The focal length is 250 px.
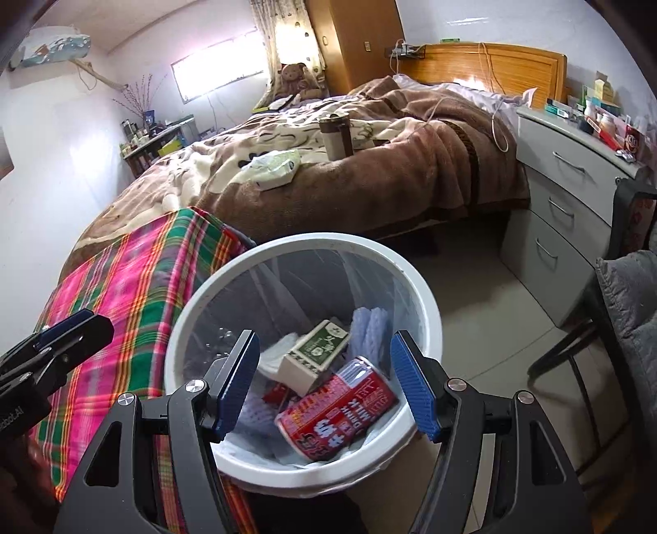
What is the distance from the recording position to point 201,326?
24.0 cm

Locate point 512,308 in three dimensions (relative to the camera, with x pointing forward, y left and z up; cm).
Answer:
(65.6, -62.5, -11.6)

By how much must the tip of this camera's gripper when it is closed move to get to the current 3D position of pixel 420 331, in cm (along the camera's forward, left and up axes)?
(5.1, -7.4, -0.8)

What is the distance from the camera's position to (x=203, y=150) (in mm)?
1091

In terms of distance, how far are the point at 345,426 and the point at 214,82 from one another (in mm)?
2894

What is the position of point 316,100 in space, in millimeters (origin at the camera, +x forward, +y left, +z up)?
(1949, 52, 1595)

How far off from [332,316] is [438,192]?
1.501ft

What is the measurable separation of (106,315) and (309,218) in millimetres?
443

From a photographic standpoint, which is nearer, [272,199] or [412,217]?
[272,199]

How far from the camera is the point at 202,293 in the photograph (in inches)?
9.76

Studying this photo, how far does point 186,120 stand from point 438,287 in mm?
2577

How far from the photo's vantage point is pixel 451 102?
600 mm

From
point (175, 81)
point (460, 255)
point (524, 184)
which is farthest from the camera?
point (175, 81)

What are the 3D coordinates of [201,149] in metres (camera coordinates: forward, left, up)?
(1.115, 0.636, 0.649)

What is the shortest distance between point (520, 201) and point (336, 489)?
82.5cm

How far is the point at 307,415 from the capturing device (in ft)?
0.528

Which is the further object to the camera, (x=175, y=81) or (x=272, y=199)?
(x=175, y=81)

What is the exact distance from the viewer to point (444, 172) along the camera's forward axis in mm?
546

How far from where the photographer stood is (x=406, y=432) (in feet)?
0.394

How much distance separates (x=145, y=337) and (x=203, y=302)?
0.082m

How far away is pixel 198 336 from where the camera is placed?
23.3 centimetres

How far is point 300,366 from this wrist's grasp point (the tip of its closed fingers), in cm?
6.5

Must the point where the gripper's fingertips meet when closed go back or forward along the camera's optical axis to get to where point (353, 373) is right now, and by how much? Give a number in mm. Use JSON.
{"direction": "forward", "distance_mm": 47}

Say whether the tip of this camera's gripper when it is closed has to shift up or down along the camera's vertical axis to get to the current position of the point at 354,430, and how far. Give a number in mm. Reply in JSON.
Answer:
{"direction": "down", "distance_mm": 77}

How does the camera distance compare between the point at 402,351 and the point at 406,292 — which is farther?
the point at 406,292

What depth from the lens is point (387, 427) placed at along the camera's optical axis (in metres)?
0.127

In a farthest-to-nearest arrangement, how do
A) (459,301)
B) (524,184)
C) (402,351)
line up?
(459,301) > (524,184) > (402,351)
